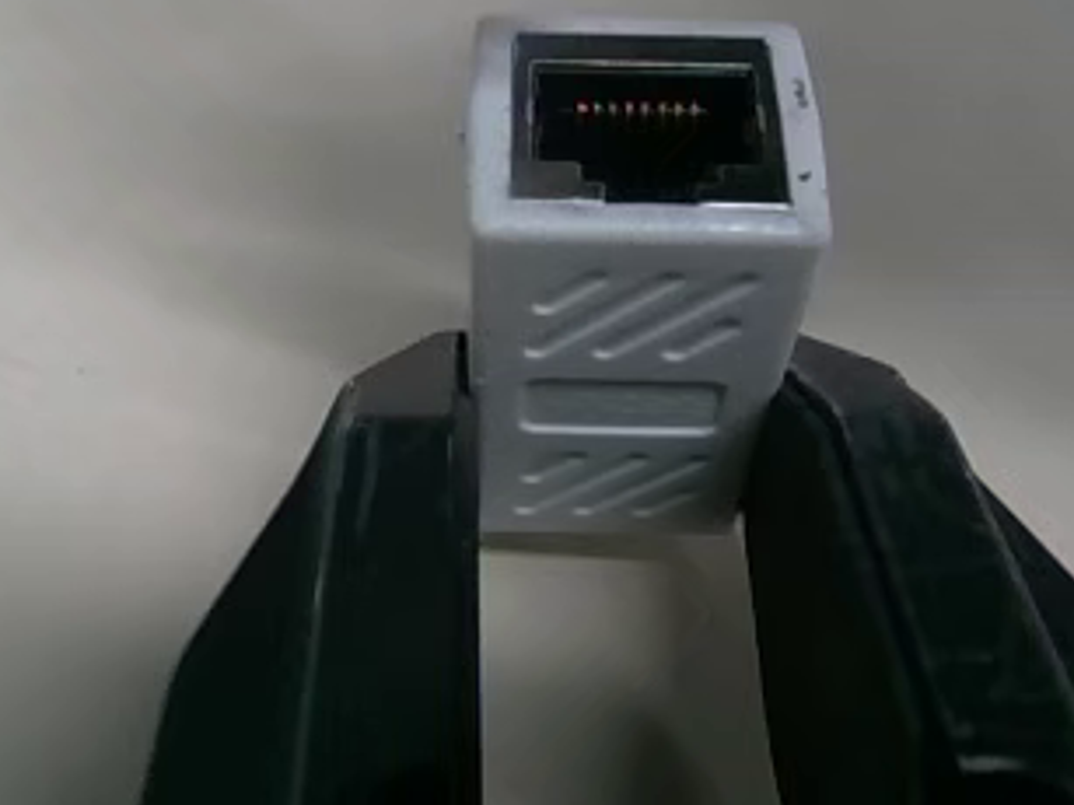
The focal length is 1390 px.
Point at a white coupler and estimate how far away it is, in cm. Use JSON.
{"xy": [634, 260], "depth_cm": 8.0}
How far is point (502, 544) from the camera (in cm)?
10.4
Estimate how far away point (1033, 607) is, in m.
0.068
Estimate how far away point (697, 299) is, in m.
0.082
